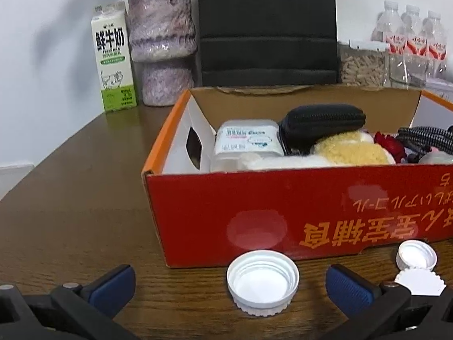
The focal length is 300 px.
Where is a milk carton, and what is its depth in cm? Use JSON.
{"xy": [112, 57], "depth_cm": 54.2}
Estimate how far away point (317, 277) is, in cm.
18.4
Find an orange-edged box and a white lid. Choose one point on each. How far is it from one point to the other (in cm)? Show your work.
Orange-edged box: pixel (210, 218), depth: about 17.2 cm
White lid: pixel (261, 278), depth: about 17.1 cm
Difference across the image: about 4.6 cm
Depth difference = 17.2 - 17.1 = 0.1 cm
Total distance = sqrt(difference across the image^2 + depth difference^2) = sqrt(4.6^2 + 0.1^2) = 4.6 cm
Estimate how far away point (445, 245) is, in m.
0.192
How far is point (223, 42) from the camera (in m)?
0.513
